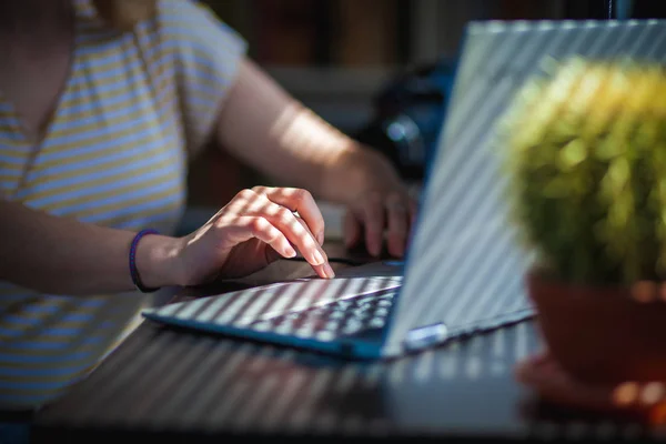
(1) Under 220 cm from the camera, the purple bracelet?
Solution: yes
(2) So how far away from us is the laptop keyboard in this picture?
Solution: From the lens, the laptop keyboard is about 109.8 cm away.
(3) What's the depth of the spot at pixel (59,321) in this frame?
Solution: Seen from the camera, the spot at pixel (59,321) lies at a depth of 162.5 cm.
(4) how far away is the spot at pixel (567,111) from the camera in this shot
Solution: Along the camera's viewing axis, the spot at pixel (567,111) is 88.1 cm out.
